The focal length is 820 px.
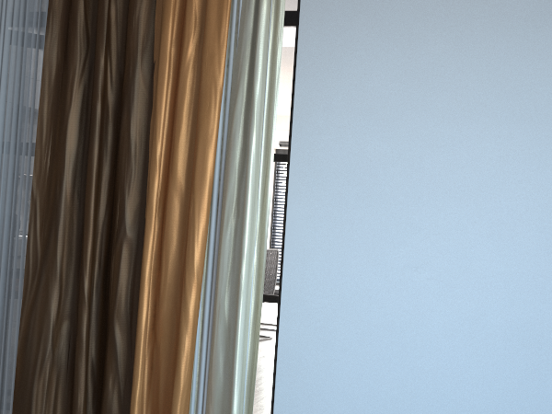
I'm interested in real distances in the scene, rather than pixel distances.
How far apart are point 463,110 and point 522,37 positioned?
29 cm

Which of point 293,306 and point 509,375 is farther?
point 293,306

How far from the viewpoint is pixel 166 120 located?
2784mm

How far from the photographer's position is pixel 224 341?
2.69 metres

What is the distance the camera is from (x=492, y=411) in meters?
2.52

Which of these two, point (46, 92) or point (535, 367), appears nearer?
point (535, 367)

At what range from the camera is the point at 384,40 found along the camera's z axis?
2651mm

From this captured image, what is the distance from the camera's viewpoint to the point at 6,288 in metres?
2.97

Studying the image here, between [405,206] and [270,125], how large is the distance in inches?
20.3

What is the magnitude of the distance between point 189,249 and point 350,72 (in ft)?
2.59

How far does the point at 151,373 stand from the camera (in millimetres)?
2763

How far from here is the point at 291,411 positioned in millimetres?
2709

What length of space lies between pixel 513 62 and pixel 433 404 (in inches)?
43.5

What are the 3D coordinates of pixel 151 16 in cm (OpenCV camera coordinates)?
(-43, -66, 281)

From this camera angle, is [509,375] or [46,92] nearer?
[509,375]

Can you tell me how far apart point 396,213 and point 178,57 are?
0.91m

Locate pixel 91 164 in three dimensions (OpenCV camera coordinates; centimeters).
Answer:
(-62, -14, 276)

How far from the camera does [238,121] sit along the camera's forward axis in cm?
270

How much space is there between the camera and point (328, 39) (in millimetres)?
2705

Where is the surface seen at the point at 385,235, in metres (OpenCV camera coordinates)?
(0.36, 0.09, 2.63)

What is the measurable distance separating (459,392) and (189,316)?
893 mm
